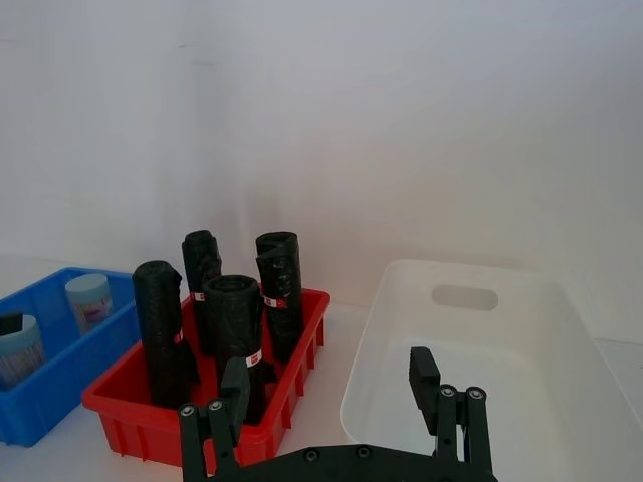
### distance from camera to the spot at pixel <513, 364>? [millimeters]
463

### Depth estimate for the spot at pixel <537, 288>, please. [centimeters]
44.7

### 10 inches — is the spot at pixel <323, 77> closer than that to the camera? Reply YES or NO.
NO

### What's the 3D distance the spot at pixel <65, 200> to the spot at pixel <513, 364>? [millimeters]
753

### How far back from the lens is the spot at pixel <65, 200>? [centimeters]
69.8

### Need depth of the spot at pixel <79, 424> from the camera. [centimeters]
40.1

